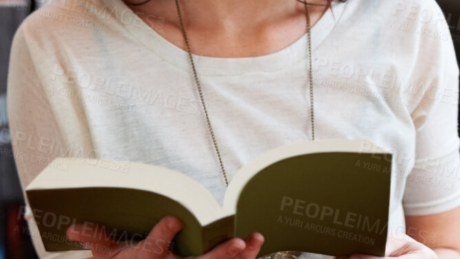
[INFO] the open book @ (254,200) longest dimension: 0.27 metres
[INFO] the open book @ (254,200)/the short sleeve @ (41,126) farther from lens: the short sleeve
